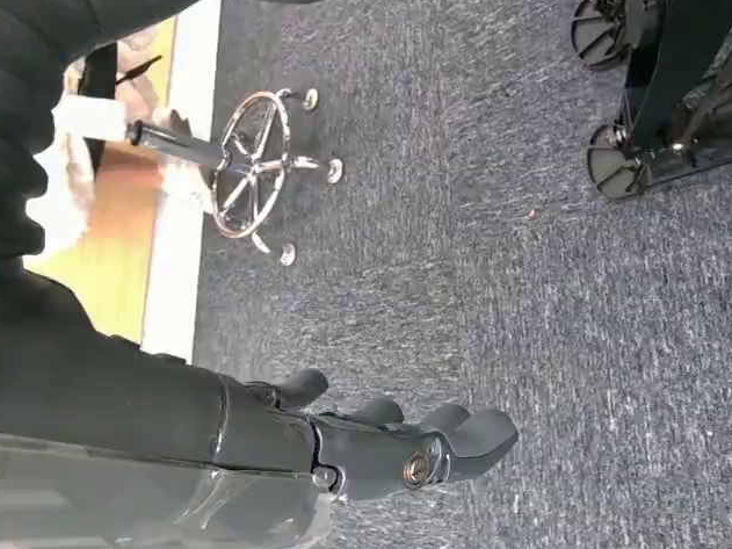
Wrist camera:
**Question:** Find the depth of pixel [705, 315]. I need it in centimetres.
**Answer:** 56.4 cm.

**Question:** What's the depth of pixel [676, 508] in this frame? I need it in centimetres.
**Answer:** 56.2 cm.

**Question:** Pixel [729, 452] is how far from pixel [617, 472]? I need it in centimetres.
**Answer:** 12.9 cm.

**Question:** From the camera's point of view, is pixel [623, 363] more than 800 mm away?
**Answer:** No.

